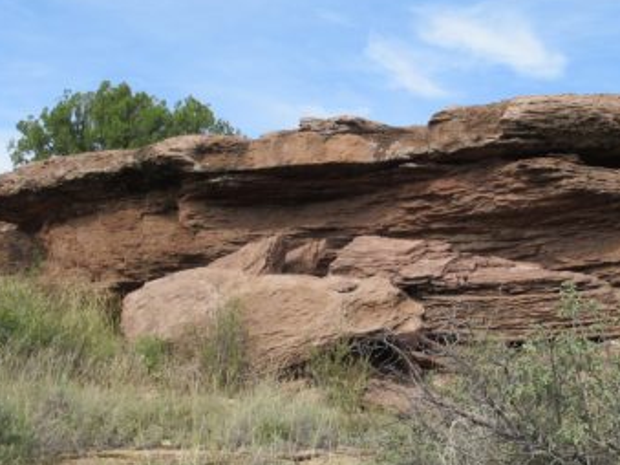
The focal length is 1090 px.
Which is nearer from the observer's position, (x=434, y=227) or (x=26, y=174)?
(x=434, y=227)

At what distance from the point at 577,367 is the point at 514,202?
510 cm

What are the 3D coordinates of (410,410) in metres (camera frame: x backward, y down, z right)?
(-5.67, 0.94, 0.53)

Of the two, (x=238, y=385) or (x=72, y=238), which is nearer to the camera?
(x=238, y=385)

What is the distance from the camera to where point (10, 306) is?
10183 millimetres

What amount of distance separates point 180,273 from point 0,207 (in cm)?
315

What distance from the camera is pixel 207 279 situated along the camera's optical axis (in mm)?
10394

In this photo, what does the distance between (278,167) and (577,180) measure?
9.55ft

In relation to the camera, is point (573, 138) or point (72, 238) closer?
point (573, 138)

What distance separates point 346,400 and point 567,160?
300 cm

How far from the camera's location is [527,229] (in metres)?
9.85

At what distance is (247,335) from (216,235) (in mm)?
2083

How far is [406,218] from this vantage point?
10.2m

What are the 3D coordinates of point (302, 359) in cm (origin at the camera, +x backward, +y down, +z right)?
(-905, 106, -6)

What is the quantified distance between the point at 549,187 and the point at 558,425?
521cm

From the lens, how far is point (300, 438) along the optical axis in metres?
7.03

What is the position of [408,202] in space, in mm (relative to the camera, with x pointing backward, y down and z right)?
(-10210, -283, 930)

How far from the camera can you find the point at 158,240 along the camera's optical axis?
11611mm

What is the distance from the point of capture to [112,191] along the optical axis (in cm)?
1207

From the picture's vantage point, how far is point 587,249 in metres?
9.68

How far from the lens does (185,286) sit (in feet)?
34.3
